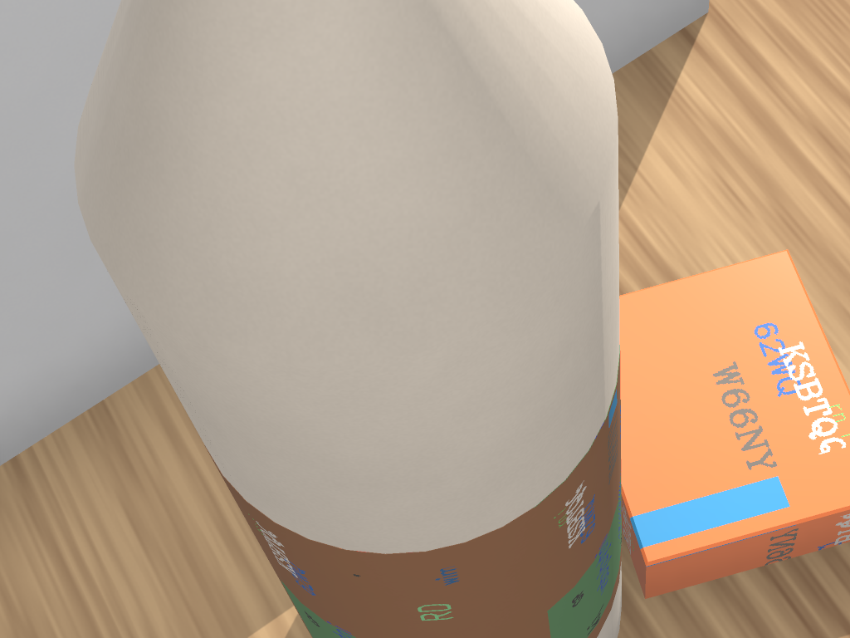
Prompt: In this picture, how far from the camera is the box at (730, 425)? Reply in plain English.
Response: From the lens, the box at (730, 425) is about 44.1 centimeters away.

Prompt: Give me the range from the camera to the spot at (507, 54). Reply in plain English.
Response: The spot at (507, 54) has a depth from the camera of 22.2 centimeters.

Prompt: distance camera the spot at (642, 439)
Reply in plain English.
Response: The distance from the camera to the spot at (642, 439) comes out to 44.2 centimeters.

Prompt: How much distance separates the camera from the spot at (7, 355)? Reply in plain English.
Response: The distance between the lens and the spot at (7, 355) is 45.5 centimeters.

Prompt: Can you tell how far the spot at (39, 379) is from the camera? Reply in plain English.
Response: In camera coordinates, the spot at (39, 379) has a depth of 47.2 centimeters.

